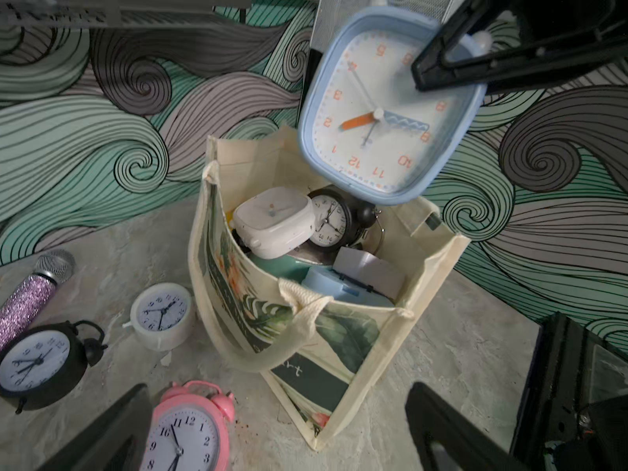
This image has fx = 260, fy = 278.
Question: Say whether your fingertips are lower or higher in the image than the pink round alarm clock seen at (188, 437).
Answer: higher

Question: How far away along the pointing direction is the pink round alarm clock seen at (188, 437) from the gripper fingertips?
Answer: 11.4 cm

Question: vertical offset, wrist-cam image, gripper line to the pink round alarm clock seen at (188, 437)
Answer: 24.0 cm down

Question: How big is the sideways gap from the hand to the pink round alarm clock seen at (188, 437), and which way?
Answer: 10.5 cm to the left

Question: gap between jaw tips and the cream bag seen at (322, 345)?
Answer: 14.0 cm

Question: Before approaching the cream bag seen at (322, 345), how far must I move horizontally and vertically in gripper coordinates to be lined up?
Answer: 3.7 cm to the right, 8.9 cm down

